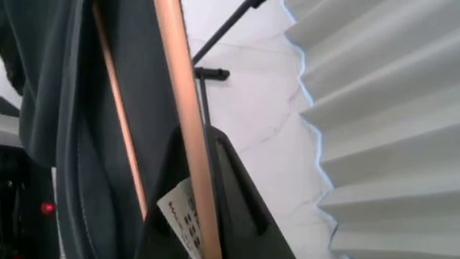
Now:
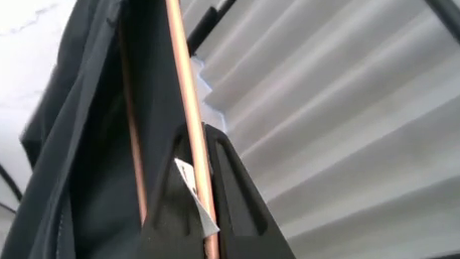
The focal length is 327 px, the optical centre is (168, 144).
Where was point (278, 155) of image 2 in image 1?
[363, 109]
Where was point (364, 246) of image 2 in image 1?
[450, 229]
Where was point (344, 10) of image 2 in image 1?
out of view
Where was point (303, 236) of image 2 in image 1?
[374, 203]
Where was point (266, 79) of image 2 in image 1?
[368, 15]
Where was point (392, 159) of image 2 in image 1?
out of view
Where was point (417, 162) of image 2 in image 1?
out of view
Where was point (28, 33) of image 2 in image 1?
out of view
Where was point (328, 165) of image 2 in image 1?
[428, 131]
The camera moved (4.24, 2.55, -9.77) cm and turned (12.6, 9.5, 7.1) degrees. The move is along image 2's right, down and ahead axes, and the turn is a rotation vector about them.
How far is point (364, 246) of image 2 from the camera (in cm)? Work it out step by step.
Match in image 1: (450, 229)
Lens distortion: too large to triangulate
Depth ≈ 114.5 cm
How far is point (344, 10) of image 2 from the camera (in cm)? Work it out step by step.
Match in image 1: out of view, so can't triangulate
Depth ≈ 118.4 cm
